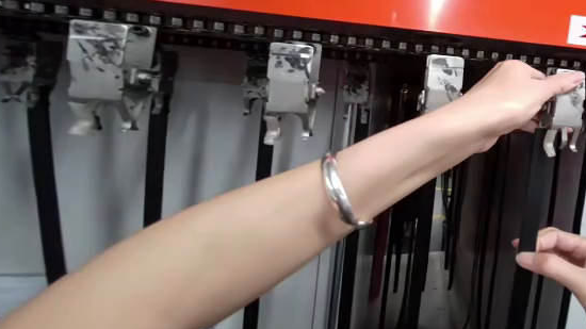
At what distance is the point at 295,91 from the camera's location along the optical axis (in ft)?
0.828

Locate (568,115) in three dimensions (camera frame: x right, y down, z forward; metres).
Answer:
(0.190, -0.040, 0.203)

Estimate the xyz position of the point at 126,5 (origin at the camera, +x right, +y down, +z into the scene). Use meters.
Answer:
(-0.105, -0.143, 0.292)

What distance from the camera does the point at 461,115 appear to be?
0.589 feet

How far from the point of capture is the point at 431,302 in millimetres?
1922

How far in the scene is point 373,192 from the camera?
0.646 ft

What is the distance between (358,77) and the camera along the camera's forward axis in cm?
40.1

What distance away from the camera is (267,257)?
0.682 feet

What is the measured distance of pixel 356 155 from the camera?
0.194 metres

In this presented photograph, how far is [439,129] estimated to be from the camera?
180 millimetres

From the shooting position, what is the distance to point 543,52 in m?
0.224

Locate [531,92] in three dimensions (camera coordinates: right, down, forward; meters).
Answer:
(0.130, -0.052, 0.170)
